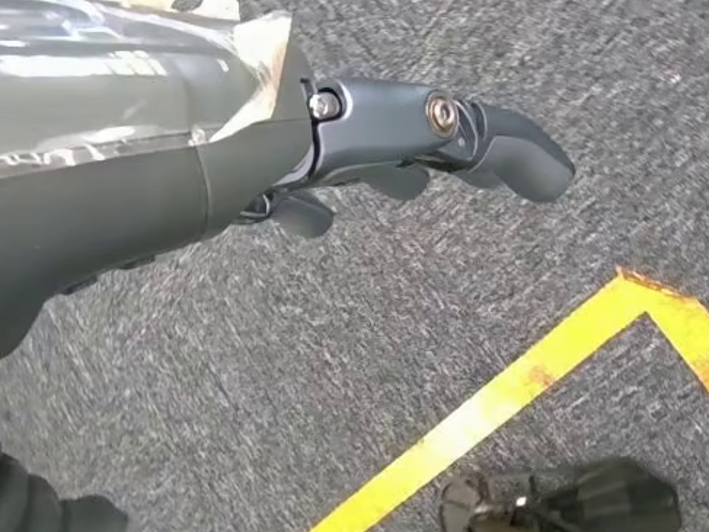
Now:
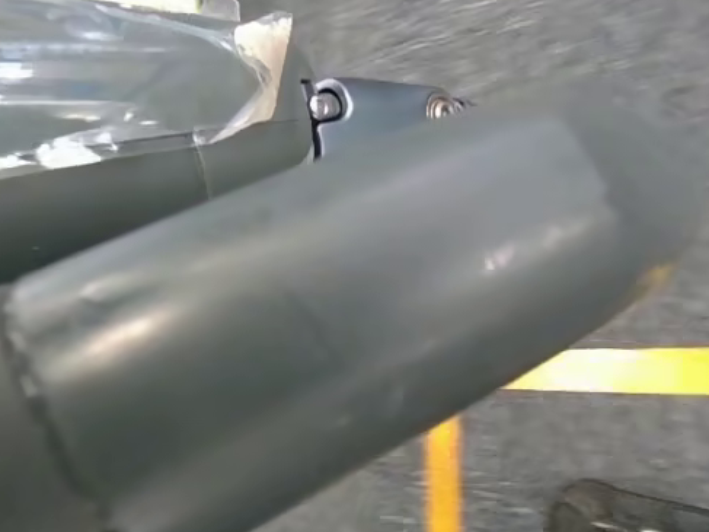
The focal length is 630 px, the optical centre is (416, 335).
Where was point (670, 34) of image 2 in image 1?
[467, 60]
